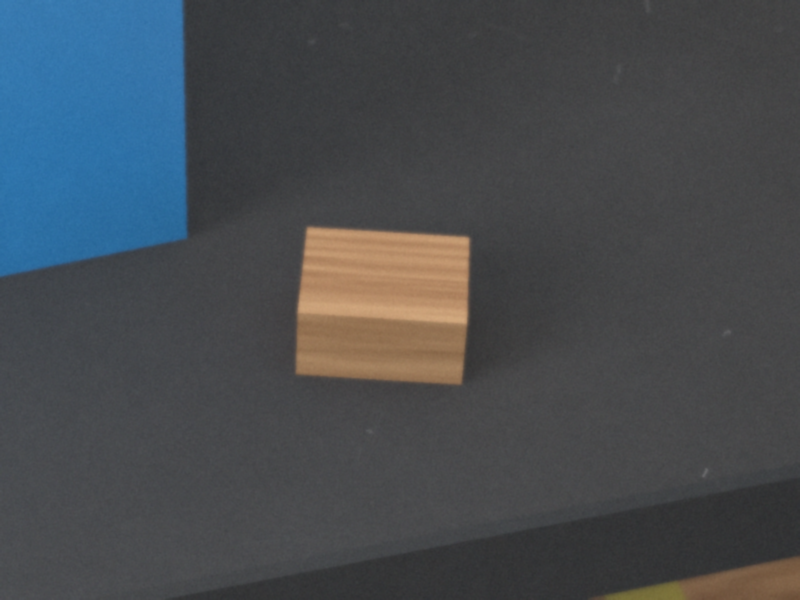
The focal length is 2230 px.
the block at column 383, row 306 observed depth:
46 centimetres.
the spot at pixel column 239, row 578 distance from viewpoint:
43 centimetres.
camera depth of the spot at pixel column 352, row 530:
44 centimetres.
distance between the block at column 383, row 306 and the spot at pixel column 352, row 530:
5 centimetres.
depth to the spot at pixel column 162, row 123:
48 centimetres.
